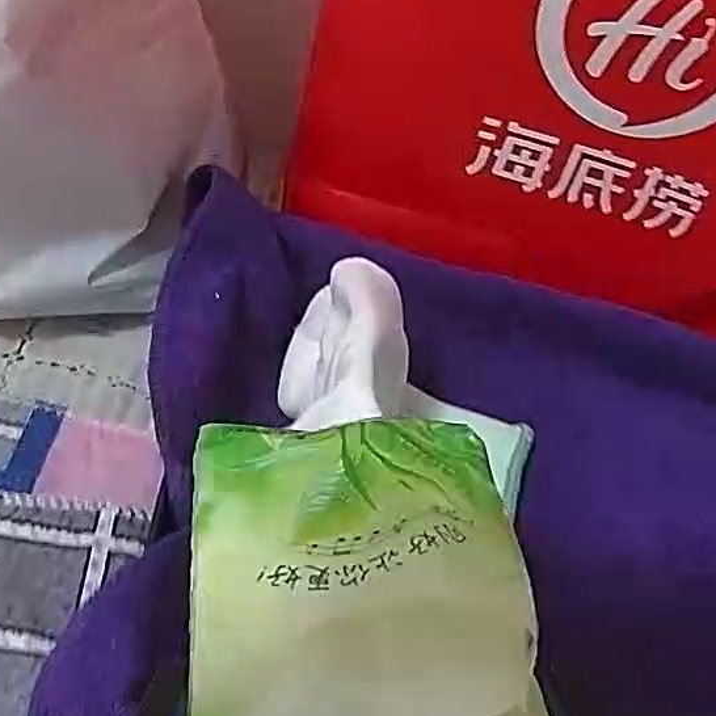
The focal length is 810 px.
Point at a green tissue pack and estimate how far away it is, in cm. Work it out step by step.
Location: (363, 619)
Edge pixels: (191, 654), (535, 641)
Span in pixels = sqrt((535 - 191)^2 + (654 - 641)^2) = 344 px
Physical span ≈ 4.9 cm
Depth = focal length * physical span / span in pixels = 810 * 4.9 / 344 = 11.5 cm
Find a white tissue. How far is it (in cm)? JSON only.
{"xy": [350, 344], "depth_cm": 23.0}
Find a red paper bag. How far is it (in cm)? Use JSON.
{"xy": [619, 3], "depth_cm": 22.9}
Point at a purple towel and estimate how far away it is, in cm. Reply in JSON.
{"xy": [658, 475], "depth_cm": 32.3}
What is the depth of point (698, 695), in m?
0.261
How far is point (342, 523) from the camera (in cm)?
12.4
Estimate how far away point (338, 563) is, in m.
0.119
